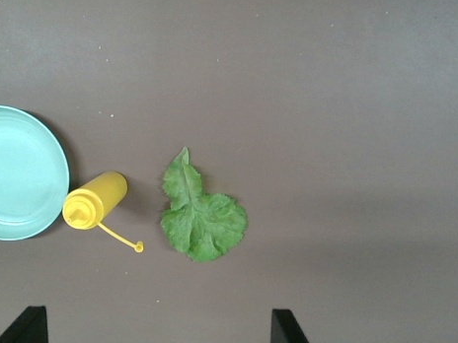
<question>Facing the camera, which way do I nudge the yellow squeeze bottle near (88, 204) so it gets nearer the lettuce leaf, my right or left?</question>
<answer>left</answer>
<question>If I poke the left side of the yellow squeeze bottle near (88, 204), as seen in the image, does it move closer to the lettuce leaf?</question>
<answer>yes</answer>
